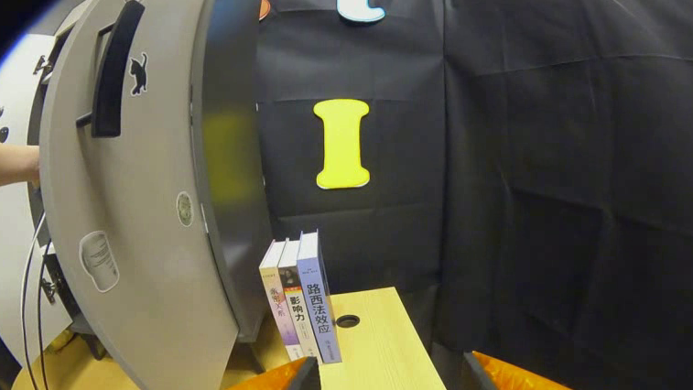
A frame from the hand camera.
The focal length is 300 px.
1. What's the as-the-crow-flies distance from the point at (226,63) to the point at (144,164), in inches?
roughly 11.4 in
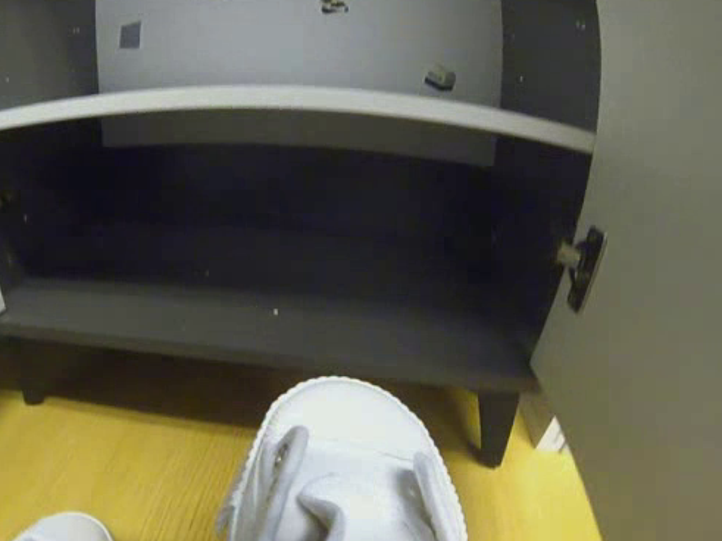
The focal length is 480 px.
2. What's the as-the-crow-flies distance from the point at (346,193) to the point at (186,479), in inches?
roughly 17.6 in
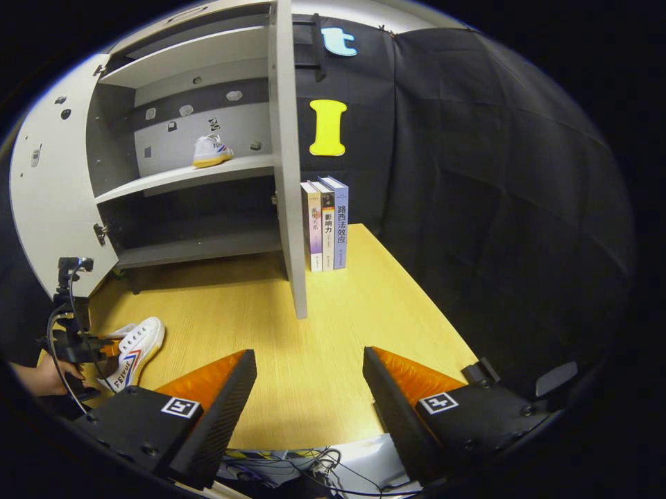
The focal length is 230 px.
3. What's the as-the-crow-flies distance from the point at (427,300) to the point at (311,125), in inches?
roughly 31.7 in
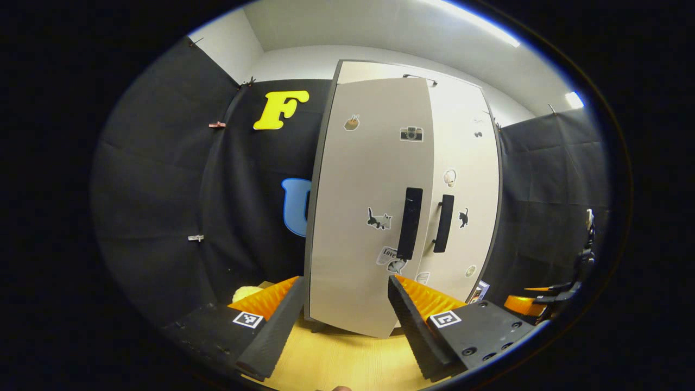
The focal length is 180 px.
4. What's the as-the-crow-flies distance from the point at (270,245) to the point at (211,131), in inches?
roughly 31.4 in
